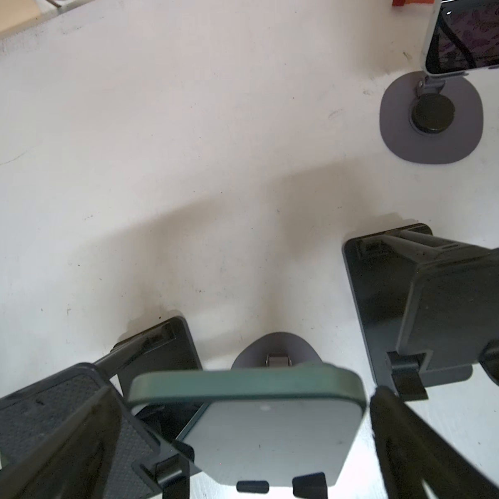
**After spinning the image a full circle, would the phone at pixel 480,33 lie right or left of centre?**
Right

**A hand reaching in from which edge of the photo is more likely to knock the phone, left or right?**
Right

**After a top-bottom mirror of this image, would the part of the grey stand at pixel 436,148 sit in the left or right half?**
Right

